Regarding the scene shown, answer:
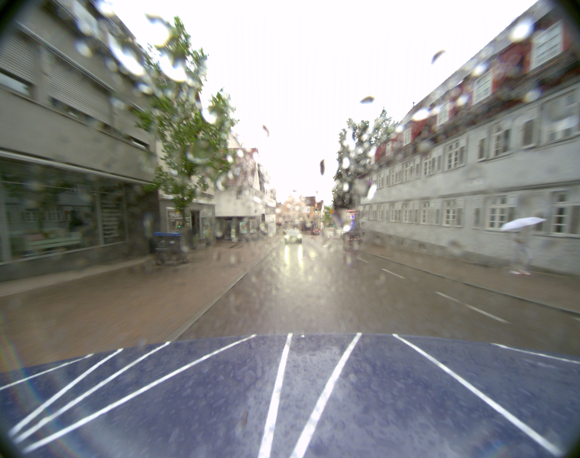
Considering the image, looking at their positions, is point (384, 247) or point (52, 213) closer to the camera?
point (52, 213)

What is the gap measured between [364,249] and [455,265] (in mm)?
6293

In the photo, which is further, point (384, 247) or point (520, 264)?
point (384, 247)

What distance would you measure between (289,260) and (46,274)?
8.69 metres

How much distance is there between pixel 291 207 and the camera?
71.4 metres

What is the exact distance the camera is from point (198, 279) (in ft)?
21.7

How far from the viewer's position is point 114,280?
6272 mm

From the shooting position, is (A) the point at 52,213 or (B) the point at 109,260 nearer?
(A) the point at 52,213

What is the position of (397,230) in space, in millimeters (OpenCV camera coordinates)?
(8244, -24, 15792)

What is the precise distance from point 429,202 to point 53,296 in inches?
629

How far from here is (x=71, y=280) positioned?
20.2 feet

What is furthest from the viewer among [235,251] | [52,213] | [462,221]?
[235,251]

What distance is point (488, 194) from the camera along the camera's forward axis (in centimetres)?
844

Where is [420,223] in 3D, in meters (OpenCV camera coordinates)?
(8.24, -0.50, 13.01)

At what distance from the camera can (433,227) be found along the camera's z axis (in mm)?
11811

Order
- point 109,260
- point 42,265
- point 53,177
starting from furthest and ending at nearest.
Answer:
point 109,260, point 53,177, point 42,265

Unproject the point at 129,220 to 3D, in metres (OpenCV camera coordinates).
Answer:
(-7.55, -0.49, 9.51)

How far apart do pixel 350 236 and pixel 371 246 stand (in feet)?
6.97

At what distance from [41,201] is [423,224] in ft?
58.8

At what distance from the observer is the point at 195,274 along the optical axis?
7.36m

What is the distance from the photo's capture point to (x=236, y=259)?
10814 millimetres

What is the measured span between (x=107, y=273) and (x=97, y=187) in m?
3.77

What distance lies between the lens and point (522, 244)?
20.9 feet
